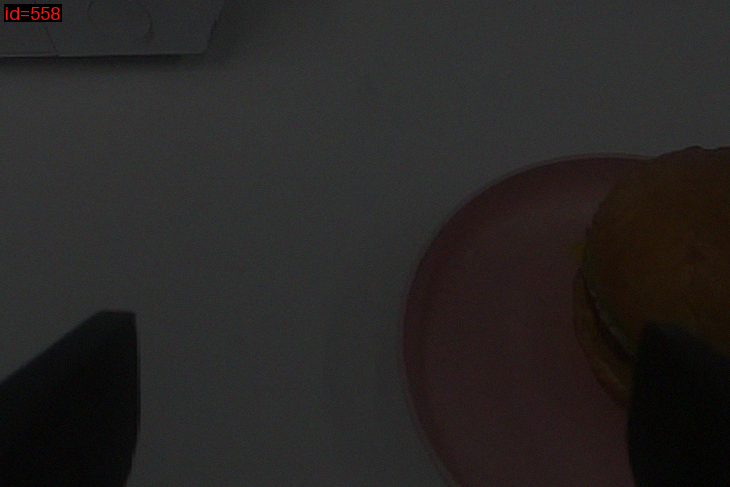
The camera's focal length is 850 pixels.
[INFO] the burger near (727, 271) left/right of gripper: right
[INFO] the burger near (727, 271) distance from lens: 29.2 centimetres
